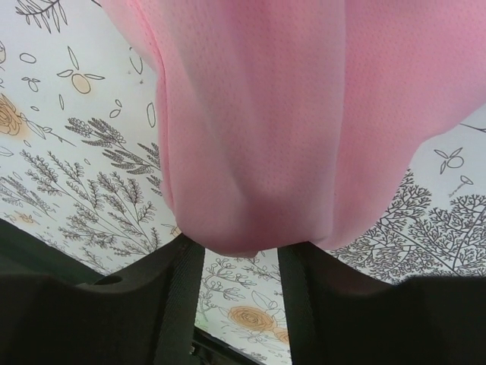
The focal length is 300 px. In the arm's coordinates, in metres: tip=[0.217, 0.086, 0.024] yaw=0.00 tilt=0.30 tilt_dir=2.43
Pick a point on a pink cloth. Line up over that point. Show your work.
Pink cloth: at (298, 106)
Spot straight below the gripper: (247, 204)
Gap right in the picture ≈ 0.022 m
Gap up in the picture ≈ 0.070 m
Picture right, in the arm's axes = (cos(yaw), sin(yaw)) = (cos(0.00), sin(0.00)) = (1.000, 0.000)
Picture up, in the arm's axes = (-sin(yaw), cos(yaw)) = (0.000, 1.000)
Move = gap right * picture right + gap up * picture up = 0.022 * (1.000, 0.000) + 0.070 * (0.000, 1.000) = (0.022, 0.070) m
Target = tip + move = (0.217, 0.086) + (0.022, 0.070) = (0.239, 0.156) m
Length of the move = sqrt(0.022^2 + 0.070^2) = 0.073 m
Lined up before the move (within 0.02 m)? 0.073 >= 0.02, so no
